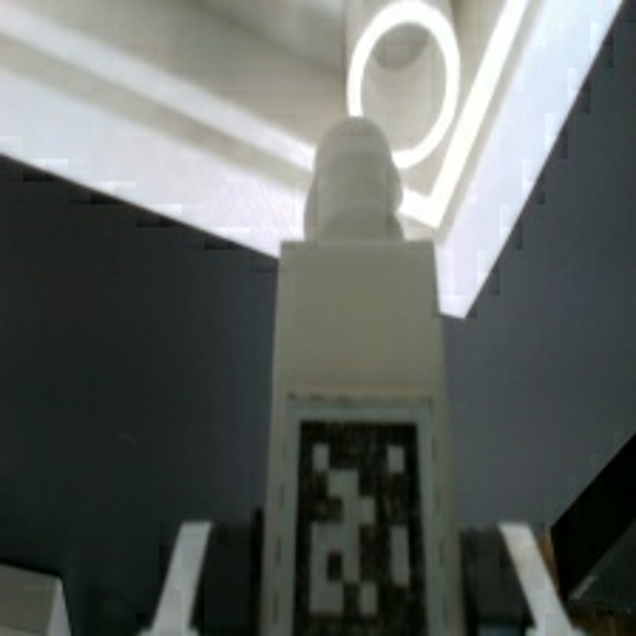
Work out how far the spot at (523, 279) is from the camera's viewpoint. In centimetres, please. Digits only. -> 20.7
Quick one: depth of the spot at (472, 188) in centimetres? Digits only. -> 14.8
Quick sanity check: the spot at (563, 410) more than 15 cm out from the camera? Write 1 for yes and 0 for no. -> 1
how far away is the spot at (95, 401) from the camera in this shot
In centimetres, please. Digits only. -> 25.6
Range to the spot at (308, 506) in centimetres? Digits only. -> 6.9
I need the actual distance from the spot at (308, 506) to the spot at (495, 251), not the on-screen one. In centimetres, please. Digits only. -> 11.5
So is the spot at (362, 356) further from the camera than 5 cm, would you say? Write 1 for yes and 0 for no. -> 1
